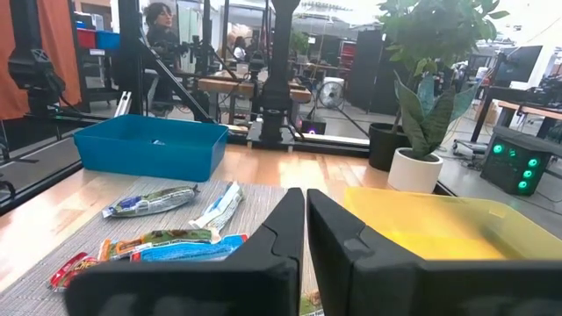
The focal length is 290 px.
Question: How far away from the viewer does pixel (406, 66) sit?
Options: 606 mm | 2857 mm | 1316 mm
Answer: 606 mm

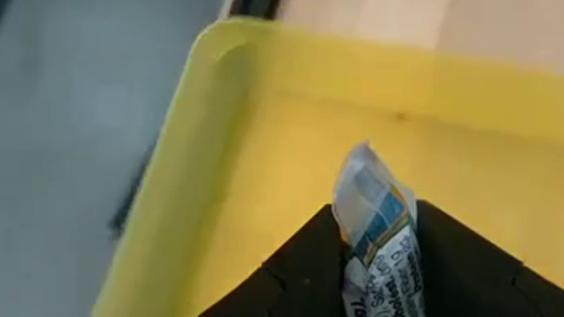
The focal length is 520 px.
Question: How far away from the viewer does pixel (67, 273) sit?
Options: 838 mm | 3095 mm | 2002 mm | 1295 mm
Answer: 1295 mm

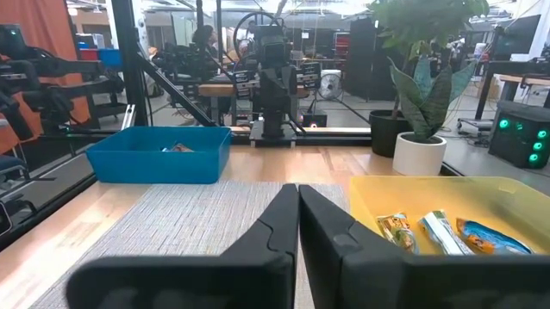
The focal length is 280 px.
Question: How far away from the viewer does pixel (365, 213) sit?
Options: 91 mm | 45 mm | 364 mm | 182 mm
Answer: 364 mm

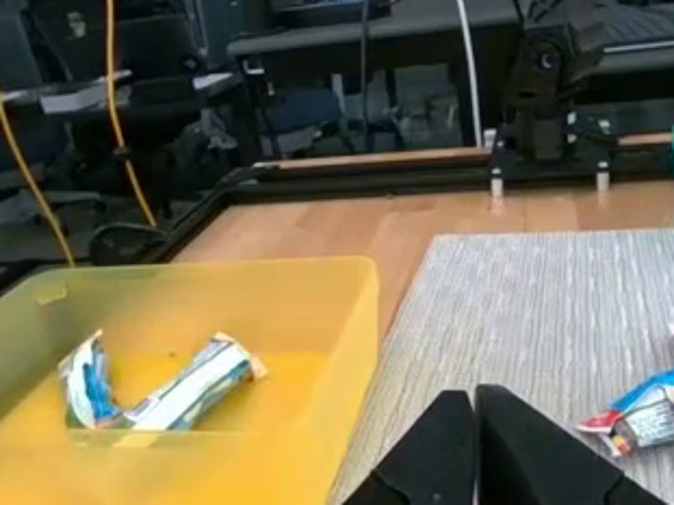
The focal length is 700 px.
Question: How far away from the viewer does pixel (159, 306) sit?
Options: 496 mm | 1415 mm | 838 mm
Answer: 496 mm

